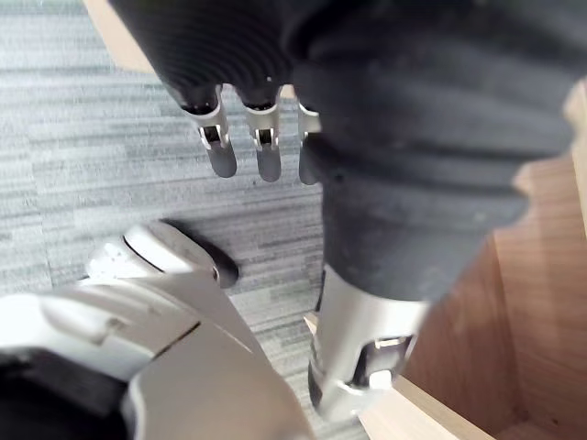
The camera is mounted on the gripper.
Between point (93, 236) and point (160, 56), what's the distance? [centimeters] Approx. 56.9 cm
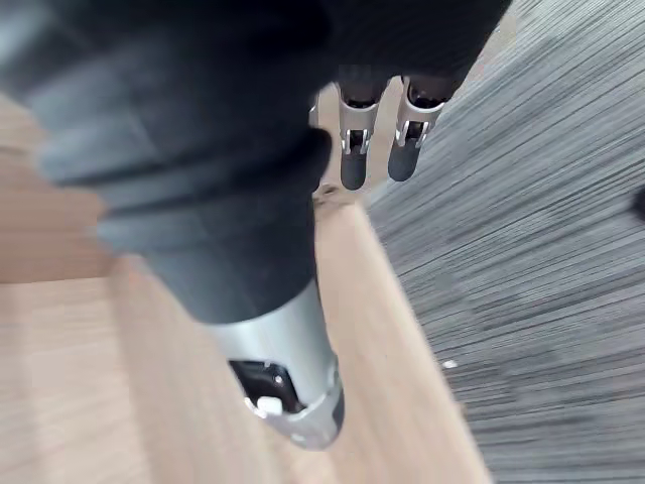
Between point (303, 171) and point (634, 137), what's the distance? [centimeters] Approx. 62.9 cm
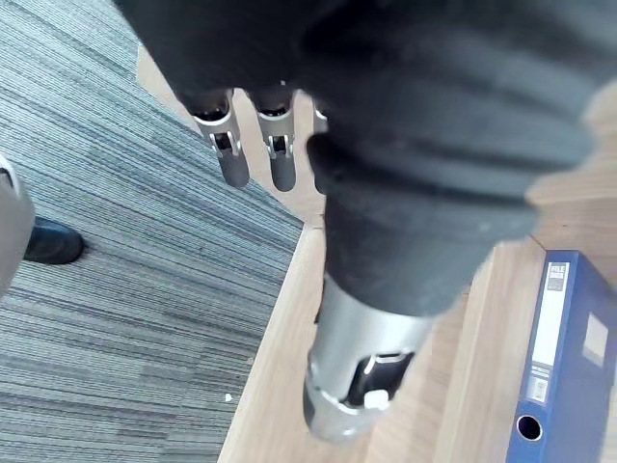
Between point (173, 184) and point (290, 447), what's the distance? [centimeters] Approx. 60.8 cm
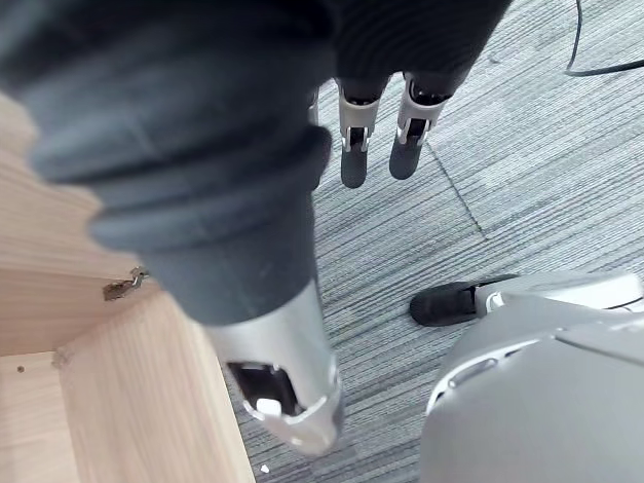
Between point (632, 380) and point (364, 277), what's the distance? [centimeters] Approx. 50.6 cm
